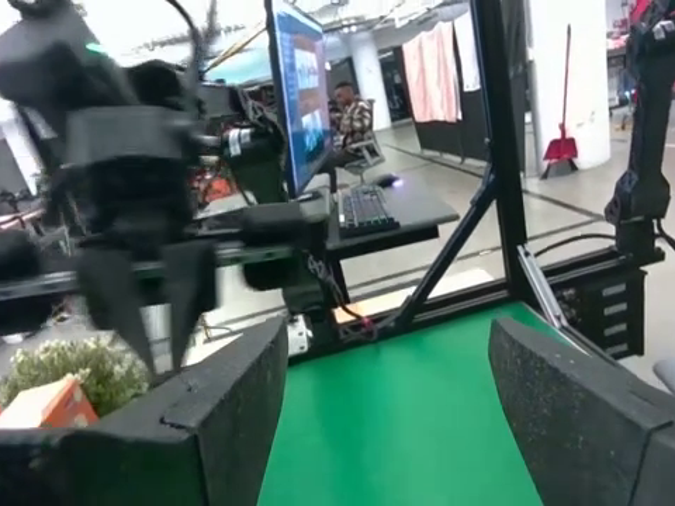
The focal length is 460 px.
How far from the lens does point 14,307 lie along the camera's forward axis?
24.4cm

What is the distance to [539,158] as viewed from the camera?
15.141 feet

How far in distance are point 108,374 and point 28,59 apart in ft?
1.202

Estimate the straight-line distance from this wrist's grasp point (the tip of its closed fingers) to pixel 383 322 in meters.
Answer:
0.703

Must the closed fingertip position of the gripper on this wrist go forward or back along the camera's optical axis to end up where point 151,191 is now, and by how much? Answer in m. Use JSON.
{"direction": "forward", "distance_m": 0.135}

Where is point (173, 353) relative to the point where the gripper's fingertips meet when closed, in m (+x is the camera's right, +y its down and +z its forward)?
(-0.093, 0.029, 0.115)

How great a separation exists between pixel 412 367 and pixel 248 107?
1.456ft

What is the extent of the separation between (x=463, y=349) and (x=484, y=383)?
0.089 metres

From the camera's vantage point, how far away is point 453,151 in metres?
5.475

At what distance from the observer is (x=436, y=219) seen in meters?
1.187

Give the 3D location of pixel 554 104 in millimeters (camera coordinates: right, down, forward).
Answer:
(2120, -1446, 4382)

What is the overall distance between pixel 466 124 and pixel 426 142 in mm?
602

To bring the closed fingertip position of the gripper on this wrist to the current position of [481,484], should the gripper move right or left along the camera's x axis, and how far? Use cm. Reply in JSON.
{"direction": "right", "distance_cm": 14.2}

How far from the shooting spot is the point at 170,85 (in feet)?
1.062

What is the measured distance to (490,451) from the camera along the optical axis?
20.31 inches

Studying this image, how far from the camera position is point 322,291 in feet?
2.482

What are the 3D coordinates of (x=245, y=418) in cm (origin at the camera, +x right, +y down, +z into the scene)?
(-1.5, 2.8, 7.6)

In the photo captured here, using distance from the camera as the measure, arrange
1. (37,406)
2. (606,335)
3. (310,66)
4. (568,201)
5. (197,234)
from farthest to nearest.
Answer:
(568,201), (310,66), (606,335), (37,406), (197,234)

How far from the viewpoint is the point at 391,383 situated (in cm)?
68.1

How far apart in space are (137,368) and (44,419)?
0.853 ft

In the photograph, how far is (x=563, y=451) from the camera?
0.075 metres

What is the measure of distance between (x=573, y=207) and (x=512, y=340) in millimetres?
3967

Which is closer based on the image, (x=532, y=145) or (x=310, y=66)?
(x=310, y=66)

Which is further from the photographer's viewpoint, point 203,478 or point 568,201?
point 568,201

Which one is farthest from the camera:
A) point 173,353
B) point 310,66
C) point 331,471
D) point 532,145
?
point 532,145

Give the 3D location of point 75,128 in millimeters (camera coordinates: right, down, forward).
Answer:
(-133, -63, 234)
